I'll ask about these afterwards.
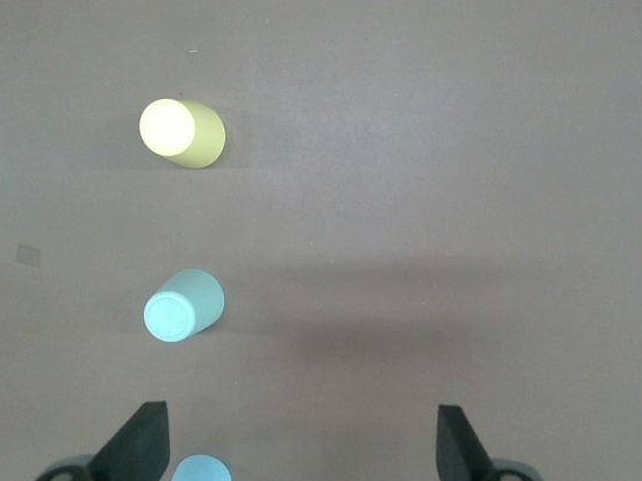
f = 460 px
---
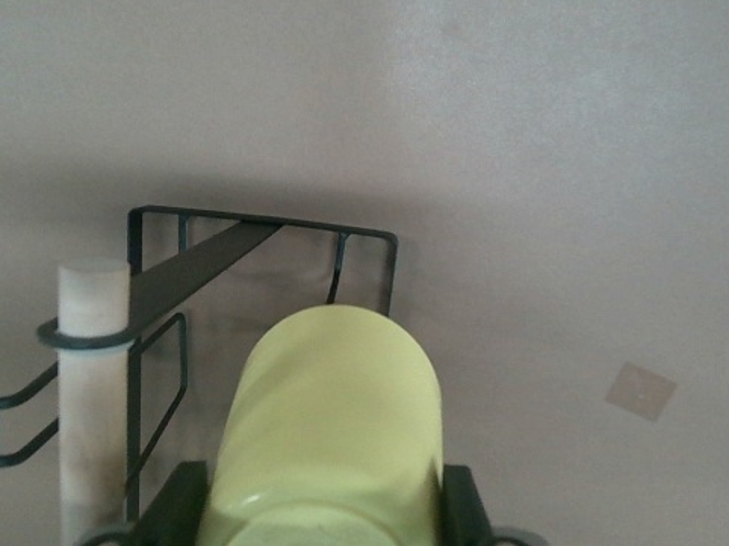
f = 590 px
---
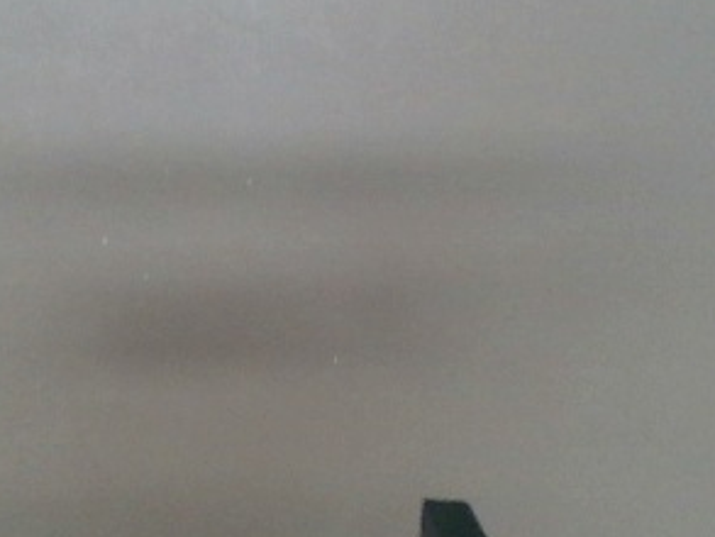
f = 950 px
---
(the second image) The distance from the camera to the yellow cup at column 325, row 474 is 4.8 inches.
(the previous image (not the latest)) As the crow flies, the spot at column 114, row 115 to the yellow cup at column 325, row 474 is 8.9 inches.
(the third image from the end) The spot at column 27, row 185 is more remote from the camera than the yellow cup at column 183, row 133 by 4.6 inches.
